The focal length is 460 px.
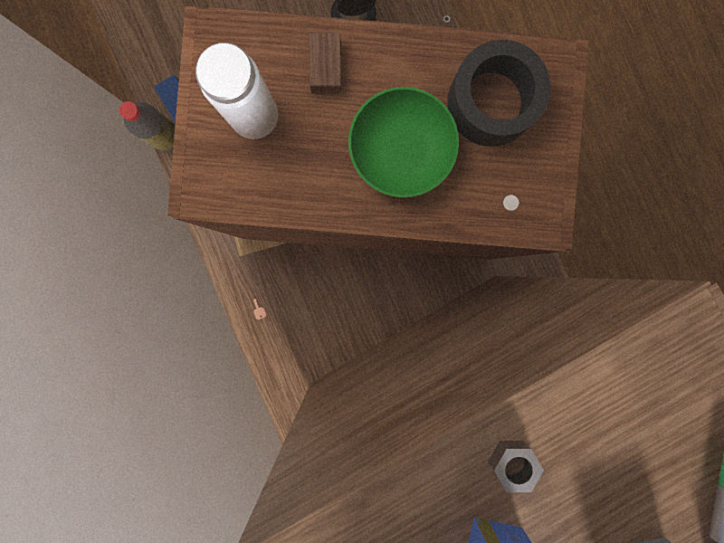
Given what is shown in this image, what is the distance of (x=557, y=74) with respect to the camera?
0.59 meters

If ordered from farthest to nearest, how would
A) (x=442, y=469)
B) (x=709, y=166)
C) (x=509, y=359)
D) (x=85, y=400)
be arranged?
(x=709, y=166) → (x=85, y=400) → (x=509, y=359) → (x=442, y=469)

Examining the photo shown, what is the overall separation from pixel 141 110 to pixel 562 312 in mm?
745

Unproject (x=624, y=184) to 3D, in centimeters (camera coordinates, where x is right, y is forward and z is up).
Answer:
(99.3, 174.8, 33.0)

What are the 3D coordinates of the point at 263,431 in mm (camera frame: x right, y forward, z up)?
(-315, 1485, -513)

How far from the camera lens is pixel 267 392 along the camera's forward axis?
93.6 cm

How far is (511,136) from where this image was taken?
55.0cm

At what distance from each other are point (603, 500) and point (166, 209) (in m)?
1.43

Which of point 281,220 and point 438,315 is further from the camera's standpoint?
point 438,315

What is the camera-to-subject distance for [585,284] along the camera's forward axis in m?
0.54

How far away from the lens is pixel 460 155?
0.59 metres

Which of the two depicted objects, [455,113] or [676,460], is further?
[455,113]

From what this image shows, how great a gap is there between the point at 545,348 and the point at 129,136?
1433 mm

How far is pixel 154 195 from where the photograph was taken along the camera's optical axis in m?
1.42

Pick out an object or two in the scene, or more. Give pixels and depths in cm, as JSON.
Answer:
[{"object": "bowl", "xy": [404, 142], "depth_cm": 58.4}, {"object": "coin", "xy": [510, 203], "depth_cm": 58.7}, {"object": "nut", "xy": [520, 478], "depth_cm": 35.2}, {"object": "bottle", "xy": [148, 125], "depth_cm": 81.8}]

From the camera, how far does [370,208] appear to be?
23.16 inches

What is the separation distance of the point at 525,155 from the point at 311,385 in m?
0.58

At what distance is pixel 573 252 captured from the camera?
1.75m
